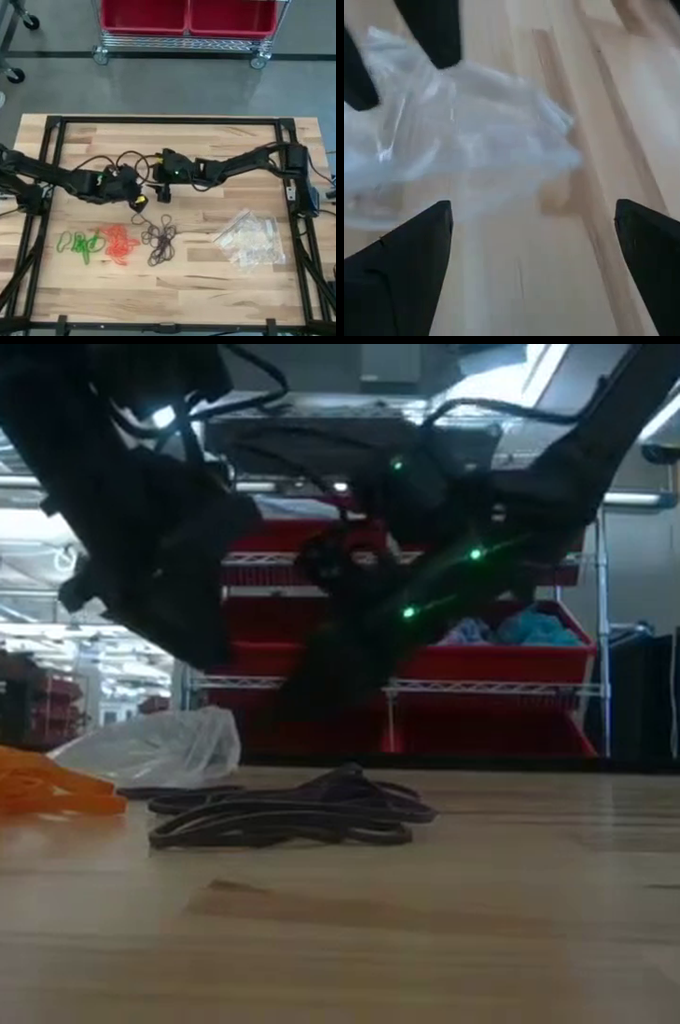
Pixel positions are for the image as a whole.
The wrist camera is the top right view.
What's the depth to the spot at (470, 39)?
24.6 cm
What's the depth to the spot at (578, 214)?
17.8 cm
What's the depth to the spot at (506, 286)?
14.5 cm
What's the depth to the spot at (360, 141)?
16.9 cm
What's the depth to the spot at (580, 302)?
14.9 cm
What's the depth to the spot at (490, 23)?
26.5 cm
